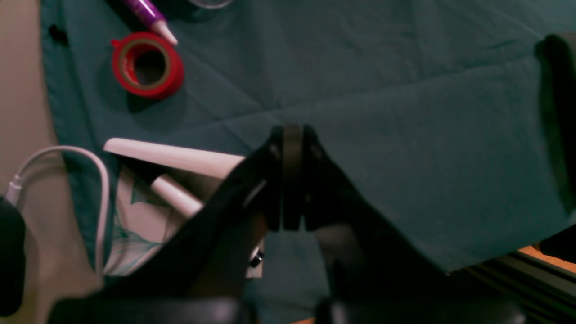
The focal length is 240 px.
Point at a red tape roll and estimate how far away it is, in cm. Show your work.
Pixel: (141, 43)
Endpoints: (112, 65), (182, 65)
Size in the image = 182 - 112 = 70 px
Real size ≈ 5.0 cm
Distance = focal length · real size / size in the image = 240 · 5.0 / 70 = 17.1 cm
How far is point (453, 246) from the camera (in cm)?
21.6
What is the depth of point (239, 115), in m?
0.20
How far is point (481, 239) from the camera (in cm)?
21.7
